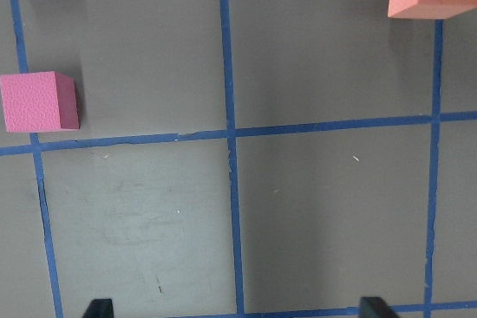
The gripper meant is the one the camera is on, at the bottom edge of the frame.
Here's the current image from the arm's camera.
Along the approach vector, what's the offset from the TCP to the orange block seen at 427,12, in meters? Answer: 0.30 m ahead.
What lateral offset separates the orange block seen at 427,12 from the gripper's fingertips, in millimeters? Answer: Looks like 205 mm right.
